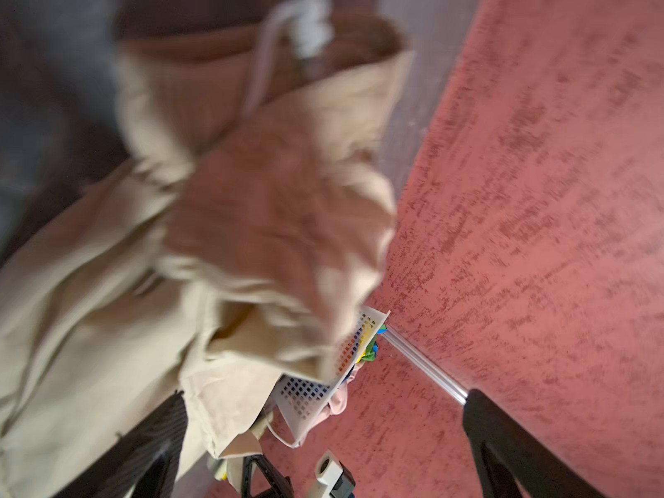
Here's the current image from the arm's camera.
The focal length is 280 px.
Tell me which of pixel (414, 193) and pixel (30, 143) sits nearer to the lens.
Pixel (30, 143).
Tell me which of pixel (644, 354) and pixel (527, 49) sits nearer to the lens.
Pixel (527, 49).
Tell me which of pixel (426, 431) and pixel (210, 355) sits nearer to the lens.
Pixel (210, 355).
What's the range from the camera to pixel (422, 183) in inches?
21.0 inches.
